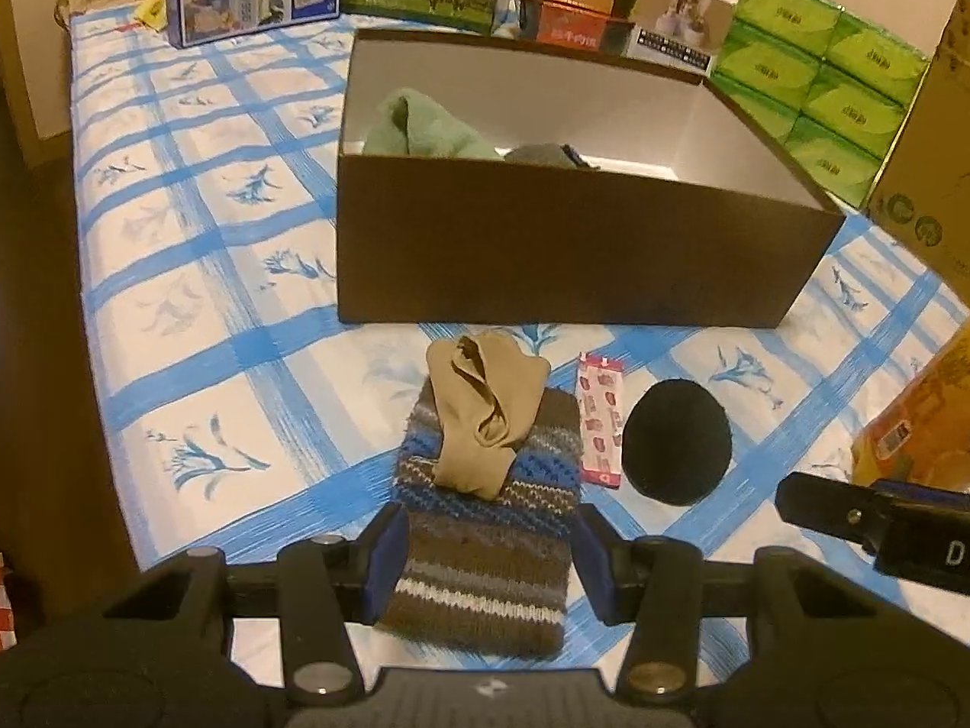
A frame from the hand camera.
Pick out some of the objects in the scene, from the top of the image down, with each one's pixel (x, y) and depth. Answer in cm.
cardboard box: [754, 58], 60.4 cm
green tissue pack: [886, 63], 50.6 cm
cardboard box: [839, 101], 57.3 cm
green tissue pack: [776, 119], 63.5 cm
green cloth: [409, 123], 40.5 cm
cardboard box: [843, 169], 61.7 cm
brown open box: [695, 216], 32.0 cm
beige cloth: [488, 393], 28.4 cm
black round pad: [677, 448], 32.1 cm
striped knitted fabric: [480, 575], 24.1 cm

